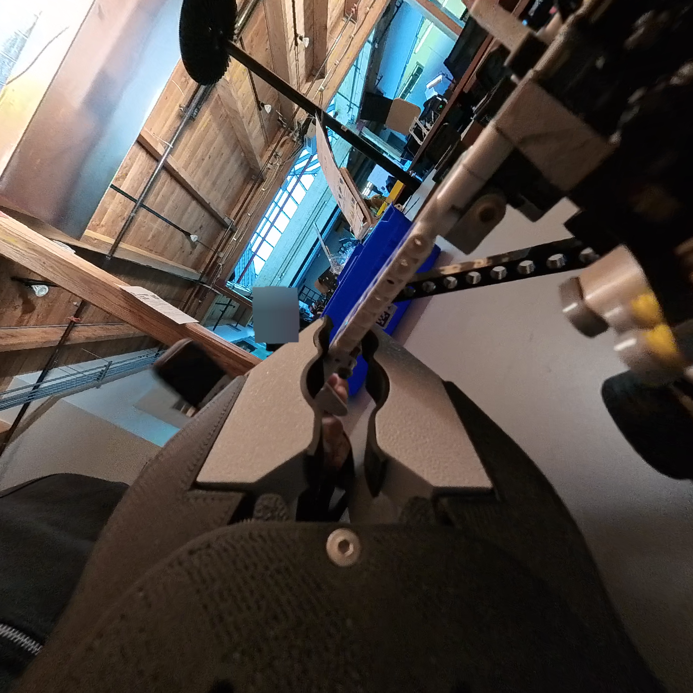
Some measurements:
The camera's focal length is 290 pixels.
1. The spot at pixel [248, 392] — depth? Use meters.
Close to 0.088 meters.
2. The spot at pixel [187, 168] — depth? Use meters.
Close to 4.129 meters.
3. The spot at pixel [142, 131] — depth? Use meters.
Close to 2.927 meters.
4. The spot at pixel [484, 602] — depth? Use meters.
Close to 0.044 meters.
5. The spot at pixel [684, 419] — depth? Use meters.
Close to 0.066 meters.
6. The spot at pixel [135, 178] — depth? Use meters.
Close to 3.438 meters.
